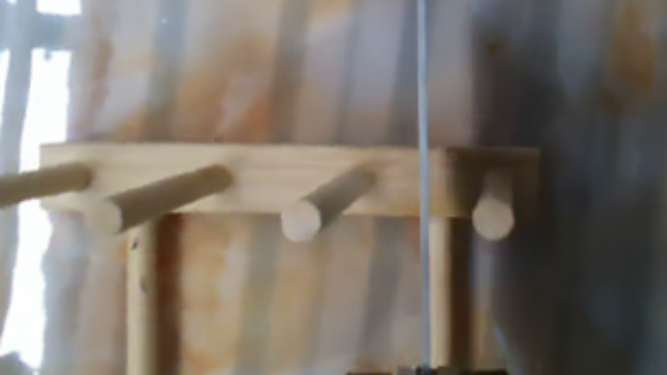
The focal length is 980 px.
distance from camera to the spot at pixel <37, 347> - 34.1 centimetres
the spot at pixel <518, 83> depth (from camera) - 30.5 centimetres
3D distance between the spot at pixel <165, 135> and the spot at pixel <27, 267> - 6.4 centimetres
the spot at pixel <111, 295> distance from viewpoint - 33.5 centimetres
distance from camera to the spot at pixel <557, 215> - 30.7 centimetres
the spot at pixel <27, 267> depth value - 33.9 centimetres
